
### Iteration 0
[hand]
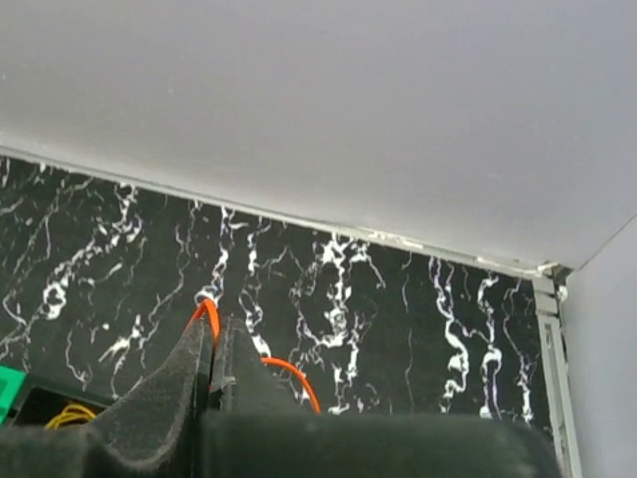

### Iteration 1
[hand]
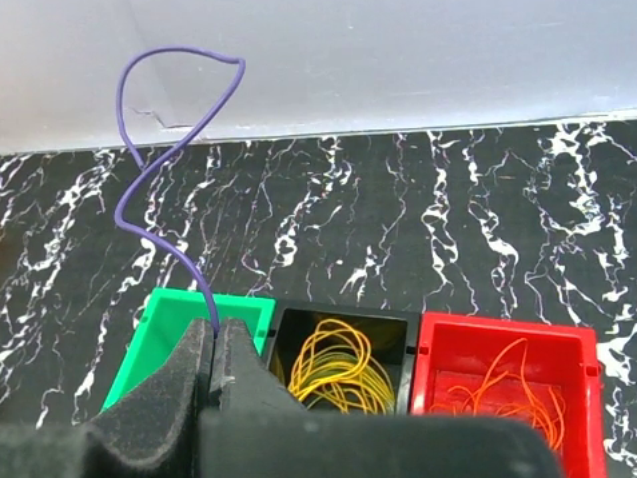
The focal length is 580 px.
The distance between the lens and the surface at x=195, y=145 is 775 millimeters.
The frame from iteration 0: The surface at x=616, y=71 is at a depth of 563 millimeters.
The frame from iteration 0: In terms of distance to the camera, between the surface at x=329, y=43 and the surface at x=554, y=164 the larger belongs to the surface at x=554, y=164.
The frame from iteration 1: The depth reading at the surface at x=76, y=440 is 36 millimeters.
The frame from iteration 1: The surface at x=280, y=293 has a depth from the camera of 596 millimeters.
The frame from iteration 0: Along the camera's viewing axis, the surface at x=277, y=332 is 612 millimeters out.
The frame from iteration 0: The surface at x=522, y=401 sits 636 millimeters from the camera.
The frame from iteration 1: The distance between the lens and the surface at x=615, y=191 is 608 millimeters.
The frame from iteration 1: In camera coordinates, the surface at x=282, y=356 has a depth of 489 millimeters.
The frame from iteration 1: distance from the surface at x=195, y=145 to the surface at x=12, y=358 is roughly 356 millimeters
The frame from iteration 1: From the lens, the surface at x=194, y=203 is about 704 millimeters away.
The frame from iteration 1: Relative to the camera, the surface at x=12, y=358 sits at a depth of 599 millimeters.
